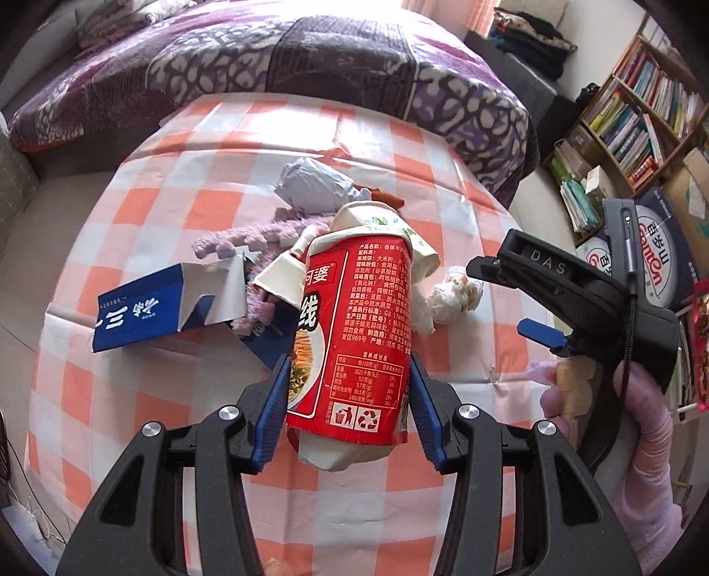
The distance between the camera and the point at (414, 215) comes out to 32 centimetres.
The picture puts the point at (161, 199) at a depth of 27 centimetres.
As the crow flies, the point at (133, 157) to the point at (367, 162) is 37 centimetres.
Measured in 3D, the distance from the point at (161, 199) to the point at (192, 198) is 5 centimetres.
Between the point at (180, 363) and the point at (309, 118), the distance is 38 centimetres.
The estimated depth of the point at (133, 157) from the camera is 29 centimetres.
